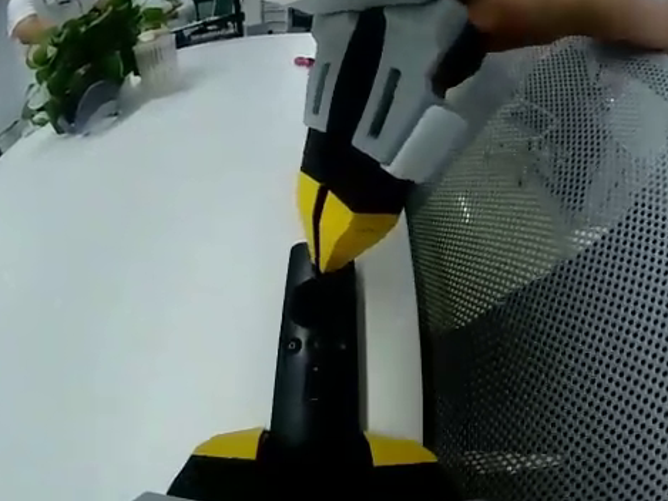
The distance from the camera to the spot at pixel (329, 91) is 4.7 inches.
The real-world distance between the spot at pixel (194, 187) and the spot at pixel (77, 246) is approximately 4.7 inches.
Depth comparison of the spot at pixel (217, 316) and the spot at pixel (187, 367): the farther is the spot at pixel (217, 316).
